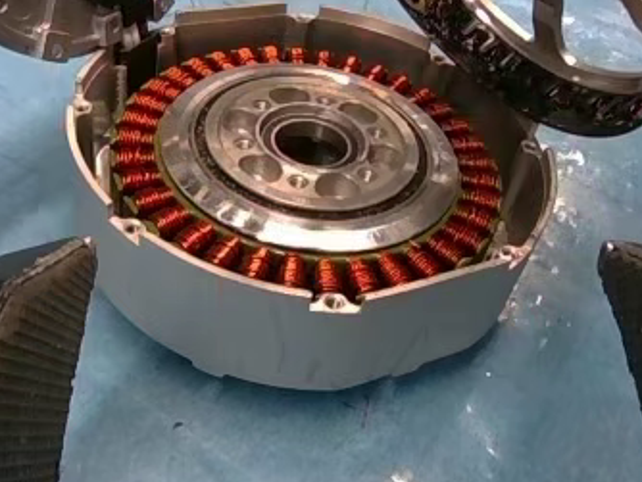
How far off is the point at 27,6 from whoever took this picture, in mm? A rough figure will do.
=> 126mm
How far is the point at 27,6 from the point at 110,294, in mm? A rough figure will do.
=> 52mm
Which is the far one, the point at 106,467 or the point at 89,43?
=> the point at 89,43
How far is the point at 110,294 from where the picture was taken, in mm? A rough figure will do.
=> 133mm
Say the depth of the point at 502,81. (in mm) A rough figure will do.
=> 146mm
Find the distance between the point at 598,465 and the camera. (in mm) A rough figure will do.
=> 140mm
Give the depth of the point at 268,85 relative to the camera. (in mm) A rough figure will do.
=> 160mm
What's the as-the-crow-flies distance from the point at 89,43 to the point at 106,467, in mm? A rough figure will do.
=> 78mm
